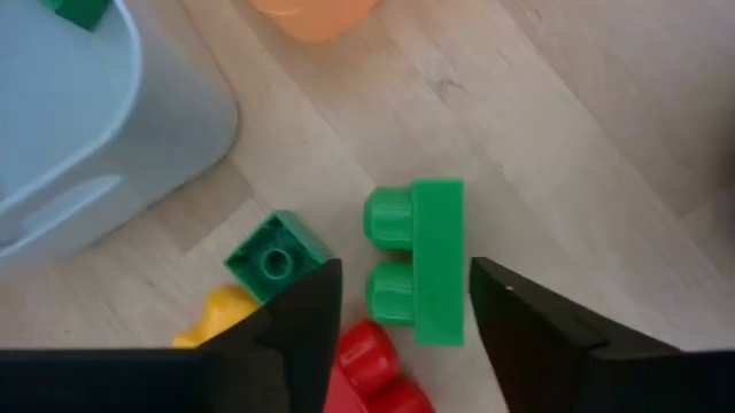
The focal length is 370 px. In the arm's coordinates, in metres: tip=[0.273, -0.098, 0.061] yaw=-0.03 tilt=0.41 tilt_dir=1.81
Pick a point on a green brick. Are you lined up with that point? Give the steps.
Green brick: pixel (419, 275)
Spot straight below the gripper: (406, 259)
Offset right in the image ~ 0.005 m
Offset up in the image ~ -0.005 m
Image right, in the arm's axes = (cos(yaw), sin(yaw)) = (cos(-0.03), sin(-0.03)) = (1.000, -0.030)
Image up, in the arm's axes = (-sin(yaw), cos(yaw)) = (0.030, 1.000)
Move = offset right * image right + offset up * image up = 0.005 * (1.000, -0.030) + (-0.005) * (0.030, 1.000) = (0.005, -0.005) m
Goal = tip + move = (0.273, -0.098) + (0.005, -0.005) = (0.278, -0.103) m
Length of the move = sqrt(0.005**2 + (-0.005)**2) = 0.007 m
Lined up (within 0.02 m)? 0.007 < 0.02, so yes
